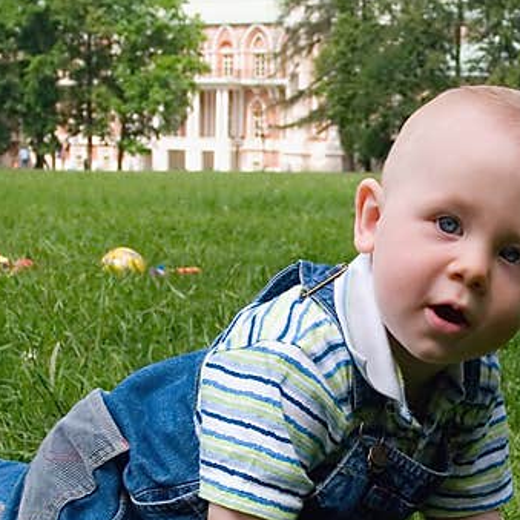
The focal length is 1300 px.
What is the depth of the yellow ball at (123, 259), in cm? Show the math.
Edges: (100, 262), (146, 263)
Physical span ≈ 20.0 cm
Span in the image = sqrt((146 - 100)^2 + (263 - 262)^2) = 46 px
Depth = focal length * physical span / span in the image = 1300 * 20.0 / 46 = 565.2 cm
